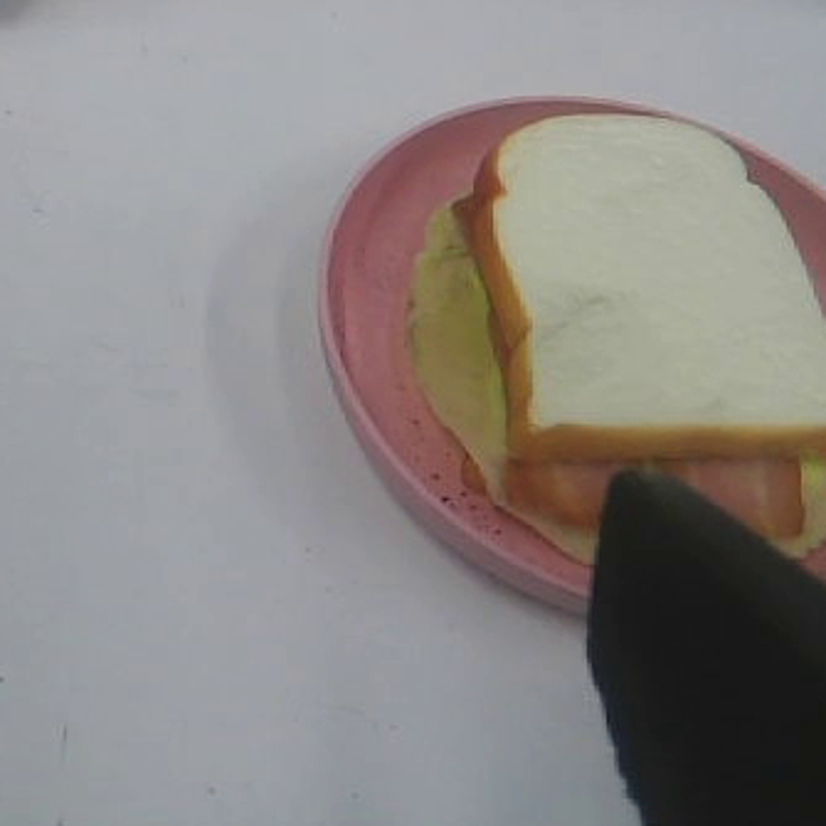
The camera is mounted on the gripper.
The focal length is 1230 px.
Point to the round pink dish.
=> [356, 329]
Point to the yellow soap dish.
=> No yellow soap dish in view, so I can't say.
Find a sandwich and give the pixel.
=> [664, 314]
